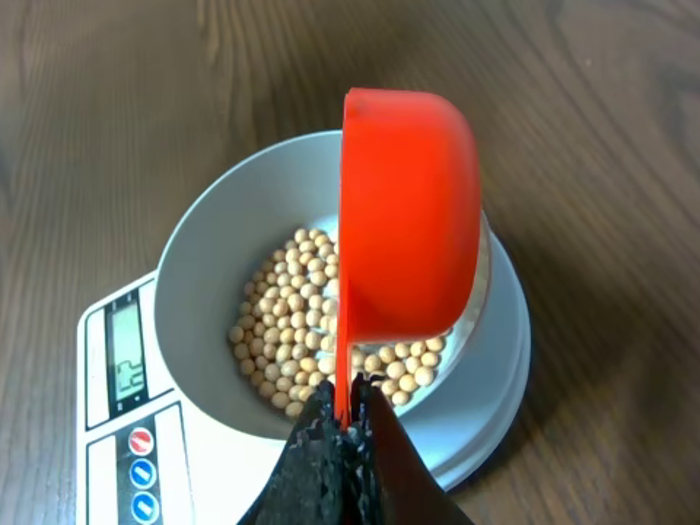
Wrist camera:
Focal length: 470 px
Distance from point column 512, row 56 to point column 550, row 99?
(a) 0.047 m
(b) 0.023 m
(c) 0.096 m
(d) 0.012 m

a

what is distance of point column 362, row 212 to the camera
(a) 0.045 m
(b) 0.066 m
(c) 0.096 m
(d) 0.031 m

c

Of point column 512, row 56 and point column 219, row 225, which one is farther from the camera?
(a) point column 512, row 56
(b) point column 219, row 225

a

Okay, point column 174, row 305 versus point column 3, row 267: which one's closer to the camera?
(a) point column 3, row 267
(b) point column 174, row 305

b

